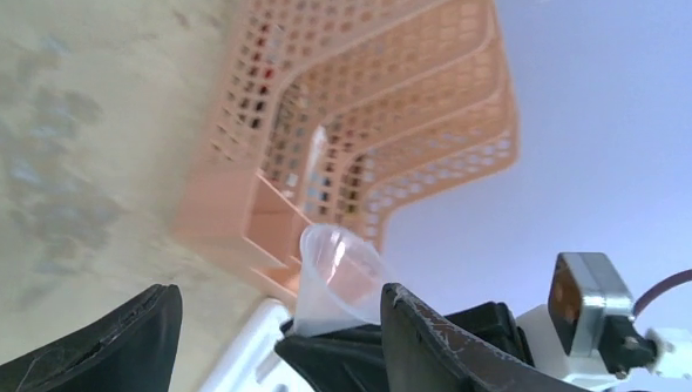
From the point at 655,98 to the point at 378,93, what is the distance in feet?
1.295

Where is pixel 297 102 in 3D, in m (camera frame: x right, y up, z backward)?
(-0.060, 0.111, -0.604)

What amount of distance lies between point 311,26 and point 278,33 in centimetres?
4.1

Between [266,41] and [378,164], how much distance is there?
0.245m

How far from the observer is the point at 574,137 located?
0.733m

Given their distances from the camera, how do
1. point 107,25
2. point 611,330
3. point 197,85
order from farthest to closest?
point 197,85 > point 107,25 > point 611,330

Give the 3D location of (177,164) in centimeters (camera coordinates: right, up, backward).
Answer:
(-16.7, 3.1, -48.7)

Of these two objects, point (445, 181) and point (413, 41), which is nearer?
point (413, 41)

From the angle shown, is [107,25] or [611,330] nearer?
[611,330]

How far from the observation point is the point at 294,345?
265 millimetres

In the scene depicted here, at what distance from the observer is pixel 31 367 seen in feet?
0.257

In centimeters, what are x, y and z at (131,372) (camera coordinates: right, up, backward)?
(-4.5, -3.7, -10.2)

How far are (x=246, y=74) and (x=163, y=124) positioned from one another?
0.366 ft

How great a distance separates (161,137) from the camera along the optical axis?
0.469 meters

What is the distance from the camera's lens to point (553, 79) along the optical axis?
29.44 inches

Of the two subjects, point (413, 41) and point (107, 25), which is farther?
point (413, 41)

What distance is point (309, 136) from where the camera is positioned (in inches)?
22.64

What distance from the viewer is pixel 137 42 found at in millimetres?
449

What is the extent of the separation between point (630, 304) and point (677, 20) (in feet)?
2.001

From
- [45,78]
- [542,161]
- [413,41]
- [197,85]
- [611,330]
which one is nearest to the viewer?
[611,330]

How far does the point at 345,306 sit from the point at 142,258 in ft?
0.833

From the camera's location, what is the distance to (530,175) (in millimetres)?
755

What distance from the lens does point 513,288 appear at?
76.0 cm
